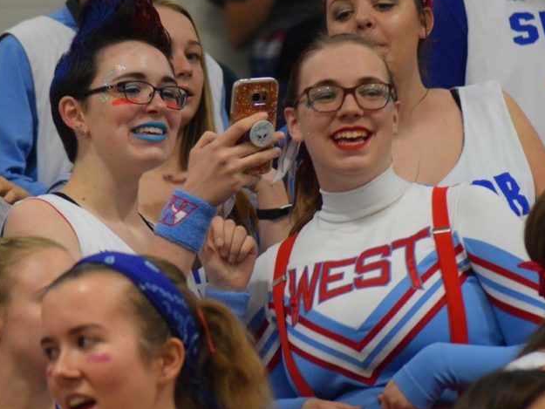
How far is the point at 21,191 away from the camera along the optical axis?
26.4 feet

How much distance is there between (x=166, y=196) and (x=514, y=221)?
1.73 meters

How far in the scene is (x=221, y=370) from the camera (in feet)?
19.5

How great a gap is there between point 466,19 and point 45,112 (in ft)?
4.41

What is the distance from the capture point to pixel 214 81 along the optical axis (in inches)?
377

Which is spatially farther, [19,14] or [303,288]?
[19,14]

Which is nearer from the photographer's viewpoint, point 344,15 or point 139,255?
point 139,255

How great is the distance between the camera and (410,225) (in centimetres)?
673

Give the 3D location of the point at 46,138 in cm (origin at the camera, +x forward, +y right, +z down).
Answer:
(892, -69, -20)

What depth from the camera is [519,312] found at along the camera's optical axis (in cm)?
649

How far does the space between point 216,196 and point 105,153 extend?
0.42 m

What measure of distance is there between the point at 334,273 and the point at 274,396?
0.32 metres

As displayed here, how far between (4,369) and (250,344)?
587 millimetres

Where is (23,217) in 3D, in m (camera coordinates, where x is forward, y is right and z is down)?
(6.83, -0.58, 0.03)

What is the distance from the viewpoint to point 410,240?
6.67m

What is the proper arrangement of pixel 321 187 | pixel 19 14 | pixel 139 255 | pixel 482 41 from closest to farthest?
1. pixel 139 255
2. pixel 321 187
3. pixel 482 41
4. pixel 19 14

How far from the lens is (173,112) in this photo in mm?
7302

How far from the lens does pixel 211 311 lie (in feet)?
19.7

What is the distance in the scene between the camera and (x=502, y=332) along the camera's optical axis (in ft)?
21.6

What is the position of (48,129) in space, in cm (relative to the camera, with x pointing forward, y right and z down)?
(894, -69, -23)

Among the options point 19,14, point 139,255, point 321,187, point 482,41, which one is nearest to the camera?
point 139,255

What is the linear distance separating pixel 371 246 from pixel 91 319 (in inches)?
54.8

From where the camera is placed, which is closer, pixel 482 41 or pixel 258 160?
pixel 258 160
